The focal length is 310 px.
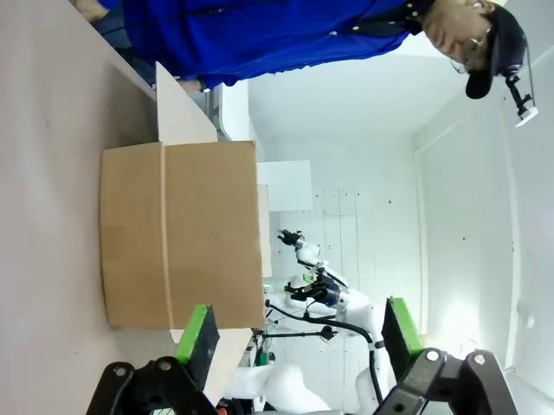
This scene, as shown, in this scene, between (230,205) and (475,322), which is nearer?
(230,205)

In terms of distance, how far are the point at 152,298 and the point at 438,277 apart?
3123 millimetres

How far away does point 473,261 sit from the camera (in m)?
2.225

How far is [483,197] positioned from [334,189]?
158.7cm

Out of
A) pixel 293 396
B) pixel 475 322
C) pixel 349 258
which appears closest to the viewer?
pixel 293 396

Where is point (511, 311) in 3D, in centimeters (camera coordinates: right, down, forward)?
(166.9, 71.0, 171.3)

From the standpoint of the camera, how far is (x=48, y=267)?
28.1cm

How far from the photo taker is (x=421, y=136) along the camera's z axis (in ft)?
9.642

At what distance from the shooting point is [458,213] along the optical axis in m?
2.417

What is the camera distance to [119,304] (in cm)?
37.5

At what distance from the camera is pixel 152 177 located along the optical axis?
1.242 feet

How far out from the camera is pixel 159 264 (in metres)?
0.371

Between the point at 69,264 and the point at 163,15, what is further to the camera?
the point at 163,15

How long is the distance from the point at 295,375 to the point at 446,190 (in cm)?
238.8

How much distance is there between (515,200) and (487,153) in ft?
1.414

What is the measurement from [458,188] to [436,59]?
113.7 centimetres

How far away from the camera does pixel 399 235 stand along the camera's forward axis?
3185 millimetres

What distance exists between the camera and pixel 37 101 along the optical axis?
0.863 feet

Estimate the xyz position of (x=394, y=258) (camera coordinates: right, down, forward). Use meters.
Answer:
(1.259, 0.492, 3.187)

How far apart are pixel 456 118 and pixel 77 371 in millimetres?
2777

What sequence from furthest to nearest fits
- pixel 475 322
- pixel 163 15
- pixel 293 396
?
pixel 475 322 → pixel 293 396 → pixel 163 15

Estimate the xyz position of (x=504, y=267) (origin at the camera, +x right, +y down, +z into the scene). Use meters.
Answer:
(1.630, 0.398, 1.813)
